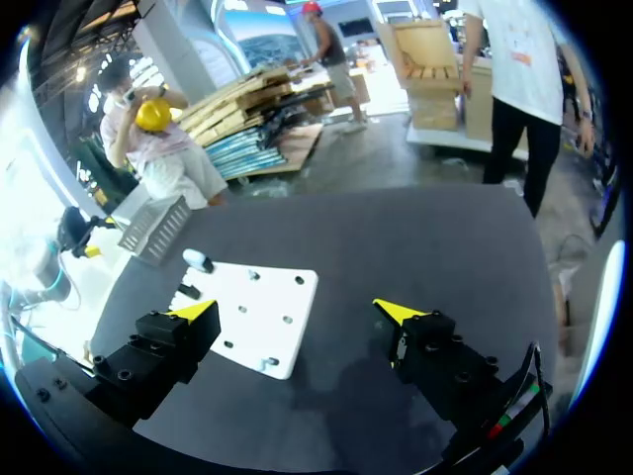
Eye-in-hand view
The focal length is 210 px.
Operator: Range to the spot at pixel (244, 70)? Use a full sentence.
Robot: Along the camera's viewing axis, the spot at pixel (244, 70) is 2583 mm out.
Operator: How far from the camera would you say the spot at pixel (441, 278) is? Use a full sentence.
Robot: The distance from the camera to the spot at pixel (441, 278) is 223 mm.
Operator: Check: the spot at pixel (231, 135) nearer than 2000 mm to camera? True or false?
Robot: True
Operator: Distance of the spot at pixel (350, 387) from camera < 90 mm? True or false?
Robot: False
Operator: Which is closer to where the photo was taken from, the spot at pixel (222, 304) or the spot at pixel (327, 94)? Use a full sentence.
Robot: When the spot at pixel (222, 304) and the spot at pixel (327, 94) are compared by distance to the camera, the closer is the spot at pixel (222, 304).
Operator: Camera distance of the spot at pixel (388, 261)? Use a full sentence.
Robot: The spot at pixel (388, 261) has a depth from the camera of 273 mm.
